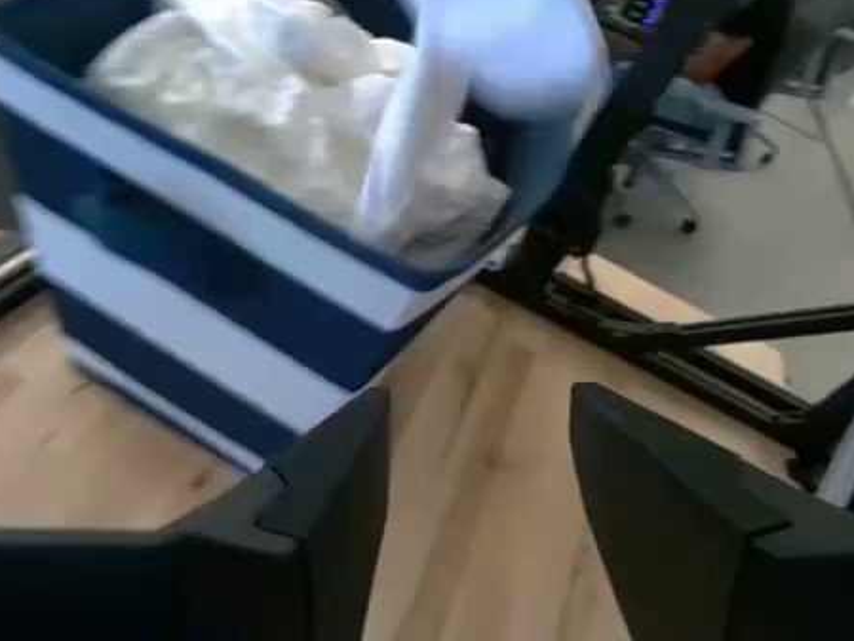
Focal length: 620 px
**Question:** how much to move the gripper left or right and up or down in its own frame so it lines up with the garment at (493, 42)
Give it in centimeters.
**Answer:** 2.5 cm to the right and 7.3 cm up

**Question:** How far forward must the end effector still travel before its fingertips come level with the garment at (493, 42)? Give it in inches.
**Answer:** 8.7 in

